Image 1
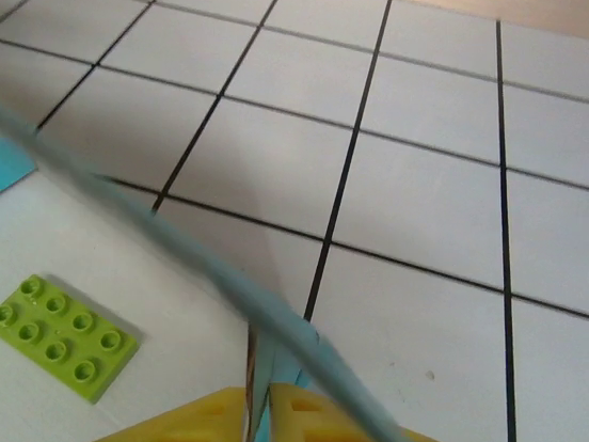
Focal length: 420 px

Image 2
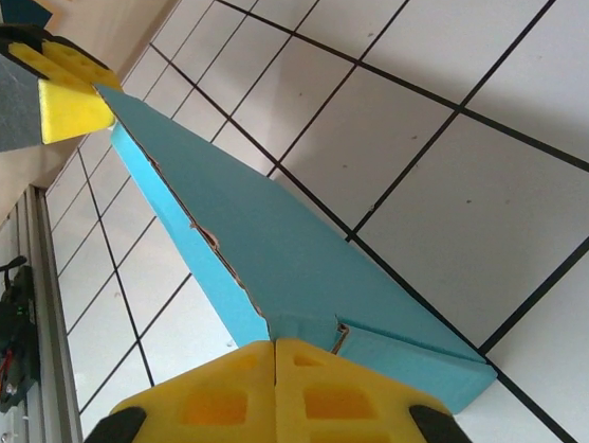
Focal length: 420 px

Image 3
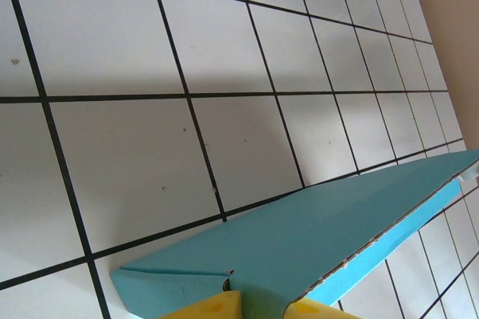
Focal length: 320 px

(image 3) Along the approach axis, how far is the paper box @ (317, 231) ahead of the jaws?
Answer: Something like 4.6 centimetres.
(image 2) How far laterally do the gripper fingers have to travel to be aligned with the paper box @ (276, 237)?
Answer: 0.2 centimetres right or so.
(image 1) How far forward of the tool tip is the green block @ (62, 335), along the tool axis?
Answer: 8.3 centimetres.
